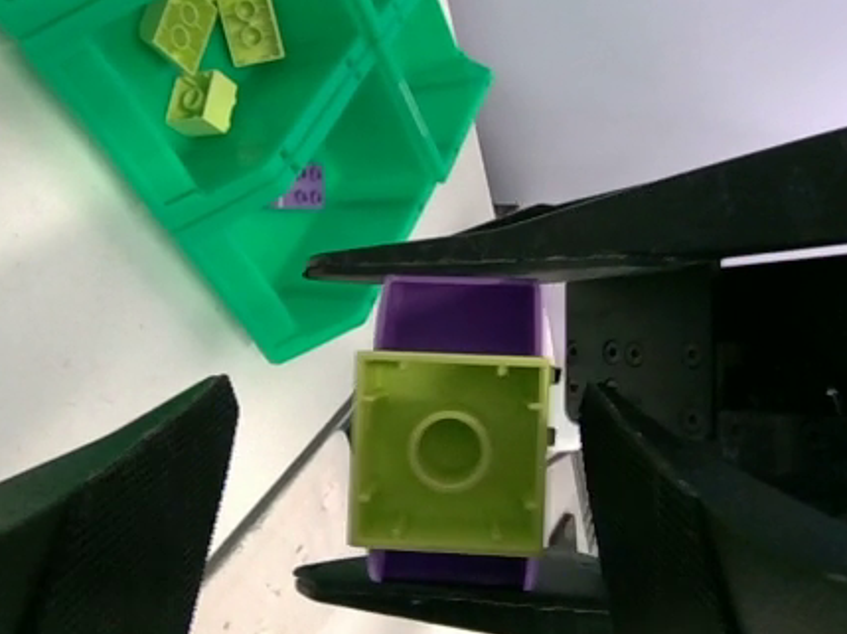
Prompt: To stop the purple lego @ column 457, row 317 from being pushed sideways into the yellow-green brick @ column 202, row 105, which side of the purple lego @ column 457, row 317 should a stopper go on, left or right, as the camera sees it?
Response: left

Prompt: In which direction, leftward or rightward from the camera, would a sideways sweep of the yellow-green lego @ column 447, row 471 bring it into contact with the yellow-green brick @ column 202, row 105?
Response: leftward

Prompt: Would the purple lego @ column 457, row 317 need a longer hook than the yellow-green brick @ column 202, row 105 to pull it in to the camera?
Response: no

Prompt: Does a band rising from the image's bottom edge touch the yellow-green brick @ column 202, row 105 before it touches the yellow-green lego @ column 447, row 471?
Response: no

